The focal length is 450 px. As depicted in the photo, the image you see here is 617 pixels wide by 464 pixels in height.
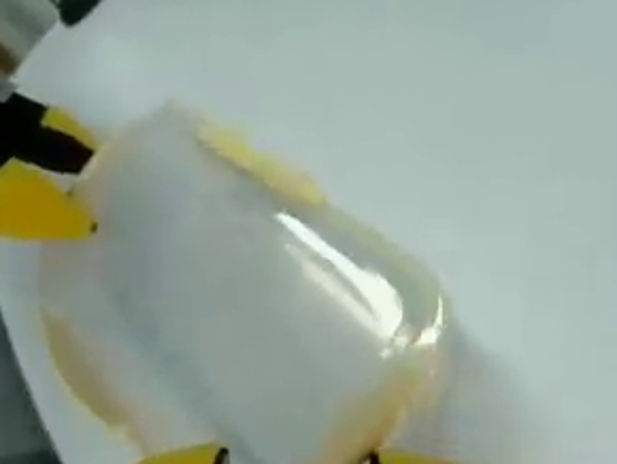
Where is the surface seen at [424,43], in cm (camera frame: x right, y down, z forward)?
(7.0, -11.3, 24.8)

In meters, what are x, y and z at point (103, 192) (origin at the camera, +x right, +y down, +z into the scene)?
(-0.104, -0.020, 0.211)

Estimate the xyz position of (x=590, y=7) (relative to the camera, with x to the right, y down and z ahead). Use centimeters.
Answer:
(17.5, -13.9, 21.3)

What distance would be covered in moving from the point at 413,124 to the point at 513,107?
0.06 m

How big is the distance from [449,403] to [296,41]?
0.24 meters

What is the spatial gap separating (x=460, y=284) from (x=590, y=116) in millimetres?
113

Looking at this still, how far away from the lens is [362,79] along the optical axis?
0.834 feet

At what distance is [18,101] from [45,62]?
0.35 metres

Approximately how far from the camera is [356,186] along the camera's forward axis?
0.23m

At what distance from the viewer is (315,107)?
0.853 feet

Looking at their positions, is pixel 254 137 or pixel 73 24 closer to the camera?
pixel 254 137

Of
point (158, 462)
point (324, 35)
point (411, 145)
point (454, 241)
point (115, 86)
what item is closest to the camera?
point (158, 462)

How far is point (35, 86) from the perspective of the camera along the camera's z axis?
44.5 cm

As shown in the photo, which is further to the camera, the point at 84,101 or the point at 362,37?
the point at 84,101

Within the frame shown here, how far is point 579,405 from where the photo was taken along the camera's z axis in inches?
6.01

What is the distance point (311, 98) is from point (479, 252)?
0.14 meters

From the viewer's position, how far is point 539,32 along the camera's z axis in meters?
0.22

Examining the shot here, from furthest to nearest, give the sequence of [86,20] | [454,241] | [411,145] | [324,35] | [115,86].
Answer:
[86,20]
[115,86]
[324,35]
[411,145]
[454,241]

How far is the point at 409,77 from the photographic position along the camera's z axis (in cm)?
24.3

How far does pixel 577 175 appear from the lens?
18.7 cm

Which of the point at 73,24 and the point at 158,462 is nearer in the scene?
the point at 158,462

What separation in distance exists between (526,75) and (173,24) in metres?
0.30

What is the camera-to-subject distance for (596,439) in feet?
0.47
